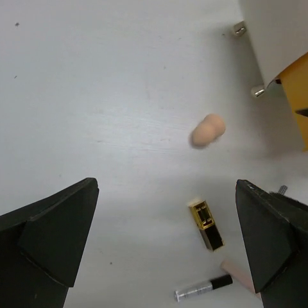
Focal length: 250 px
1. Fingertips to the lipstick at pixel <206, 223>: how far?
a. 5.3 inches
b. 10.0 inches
b. 10.0 inches
